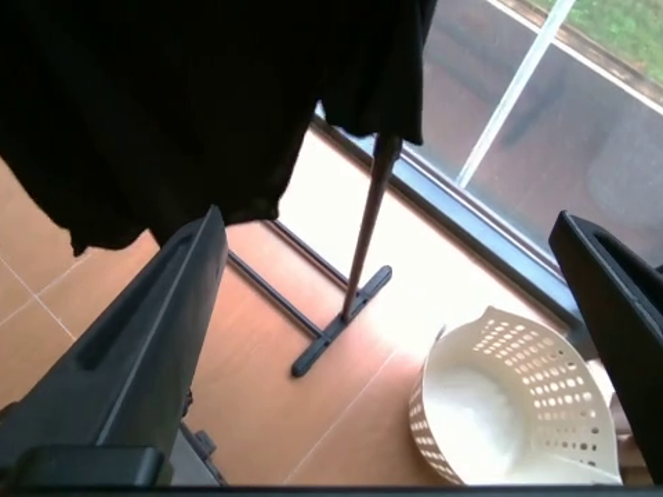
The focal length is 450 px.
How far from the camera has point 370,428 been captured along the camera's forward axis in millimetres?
1137

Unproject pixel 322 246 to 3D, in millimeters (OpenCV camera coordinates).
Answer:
(-23, -5, 1320)

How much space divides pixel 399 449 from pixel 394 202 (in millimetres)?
711

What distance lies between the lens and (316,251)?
51.43 inches

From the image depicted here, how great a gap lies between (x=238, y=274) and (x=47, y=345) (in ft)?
1.632

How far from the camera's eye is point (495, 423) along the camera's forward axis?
113.0cm

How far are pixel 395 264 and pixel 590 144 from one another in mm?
597

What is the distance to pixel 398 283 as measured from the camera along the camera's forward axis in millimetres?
1296

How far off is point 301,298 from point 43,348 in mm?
656

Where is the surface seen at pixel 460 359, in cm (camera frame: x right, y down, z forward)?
(34.6, 29.7, 117.0)

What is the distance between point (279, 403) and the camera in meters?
1.141

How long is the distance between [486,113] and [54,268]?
1.242 m

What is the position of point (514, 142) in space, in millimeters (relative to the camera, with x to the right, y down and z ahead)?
(507, -291, 1203)

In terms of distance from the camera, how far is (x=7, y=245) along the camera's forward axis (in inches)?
49.11

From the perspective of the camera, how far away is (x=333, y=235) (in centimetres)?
133.5

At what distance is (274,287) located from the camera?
126.9cm

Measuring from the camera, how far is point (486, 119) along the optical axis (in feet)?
3.968

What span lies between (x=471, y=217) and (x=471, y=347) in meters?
0.418
